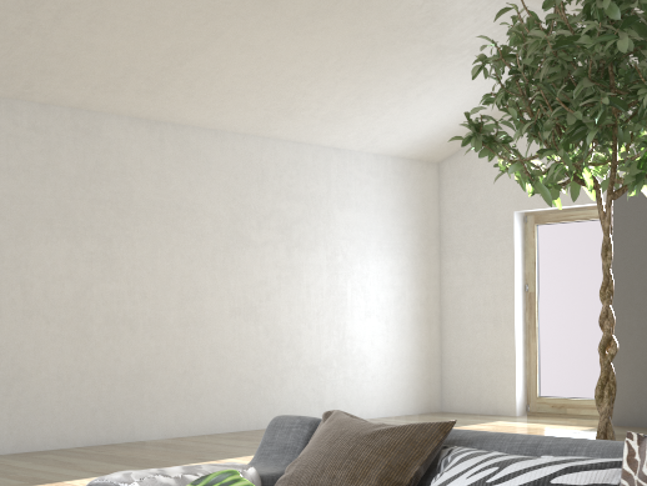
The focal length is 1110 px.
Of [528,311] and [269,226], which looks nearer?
[269,226]

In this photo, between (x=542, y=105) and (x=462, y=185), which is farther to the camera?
(x=462, y=185)

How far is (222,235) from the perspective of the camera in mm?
10146

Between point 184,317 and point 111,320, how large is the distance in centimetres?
77

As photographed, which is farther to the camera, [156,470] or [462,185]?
[462,185]

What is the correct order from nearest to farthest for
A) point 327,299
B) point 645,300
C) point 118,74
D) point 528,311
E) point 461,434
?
point 461,434, point 118,74, point 645,300, point 327,299, point 528,311

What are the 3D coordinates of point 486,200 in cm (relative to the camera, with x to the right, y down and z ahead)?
(175, -45, 1203)

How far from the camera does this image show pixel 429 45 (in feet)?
32.3

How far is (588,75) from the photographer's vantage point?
2.94 meters

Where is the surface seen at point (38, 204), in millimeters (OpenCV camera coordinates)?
(-2269, -306, 8776)

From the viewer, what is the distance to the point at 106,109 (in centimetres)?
925

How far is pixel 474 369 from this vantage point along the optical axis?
12024 millimetres

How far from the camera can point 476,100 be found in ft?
36.8

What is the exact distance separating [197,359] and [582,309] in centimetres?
408

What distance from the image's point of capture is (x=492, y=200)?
1197cm

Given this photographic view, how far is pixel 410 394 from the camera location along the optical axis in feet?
39.1

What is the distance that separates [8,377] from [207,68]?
116 inches

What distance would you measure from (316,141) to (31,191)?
3.26 m

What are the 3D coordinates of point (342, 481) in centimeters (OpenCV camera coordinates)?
(5, 62, 287)

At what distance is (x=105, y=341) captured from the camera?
9.14 m

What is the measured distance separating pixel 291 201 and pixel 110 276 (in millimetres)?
2262

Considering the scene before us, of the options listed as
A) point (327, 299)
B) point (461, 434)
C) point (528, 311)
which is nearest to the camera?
point (461, 434)

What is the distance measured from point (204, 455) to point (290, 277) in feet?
9.28
